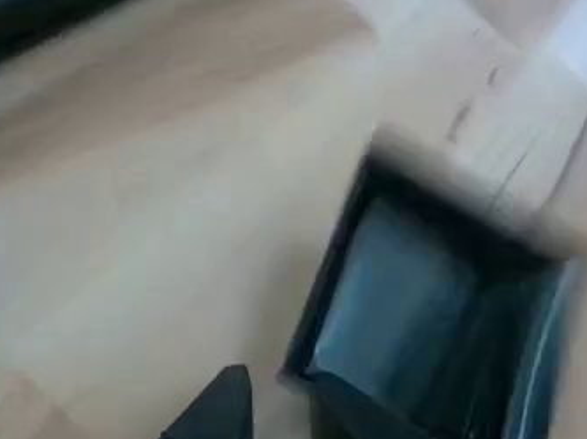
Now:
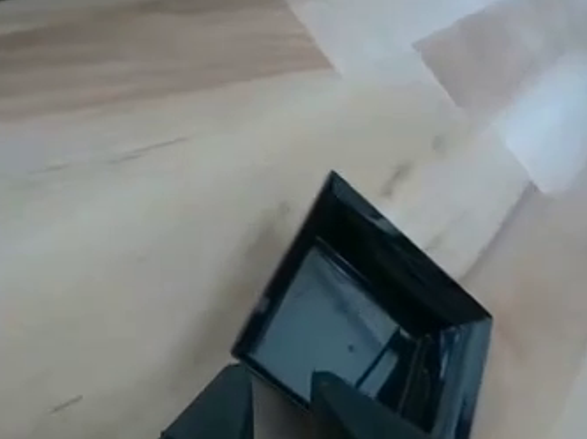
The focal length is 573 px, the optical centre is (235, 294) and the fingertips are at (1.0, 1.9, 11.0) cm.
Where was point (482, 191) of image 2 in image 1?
[547, 116]
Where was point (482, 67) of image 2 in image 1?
out of view
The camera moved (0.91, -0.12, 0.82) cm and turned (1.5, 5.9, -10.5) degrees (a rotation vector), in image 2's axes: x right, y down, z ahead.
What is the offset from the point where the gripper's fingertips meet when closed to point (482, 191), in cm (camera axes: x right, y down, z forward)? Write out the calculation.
In image 1: (547, 116)
Lens distortion: small, but the point shifts too little to triangulate reliably
Estimated depth: about 20.7 cm
Right of the camera = (x - centre x) * depth / focal length = (482 - 235) * 20.7 / 573 = 8.9 cm
Down from the camera = (y - centre y) * depth / focal length = (191 - 294) * 20.7 / 573 = -3.7 cm
Offset = (right, down, depth) - fingertips = (8.9, -3.7, 20.7) - (1.0, 1.9, 11.0) = (7.9, -5.6, 9.7) cm
Would the fingertips close on that exact spot? no
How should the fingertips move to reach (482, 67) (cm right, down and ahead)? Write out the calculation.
In image 1: out of view, so can't triangulate
Estimated depth: about 24.4 cm
Right of the camera = (x - centre x) * depth / focal length = (482 - 235) * 24.4 / 573 = 10.5 cm
Down from the camera = (y - centre y) * depth / focal length = (67 - 294) * 24.4 / 573 = -9.7 cm
Offset = (right, down, depth) - fingertips = (10.5, -9.7, 24.4) - (1.0, 1.9, 11.0) = (9.5, -11.6, 13.4) cm
Would the fingertips close on that exact spot? no
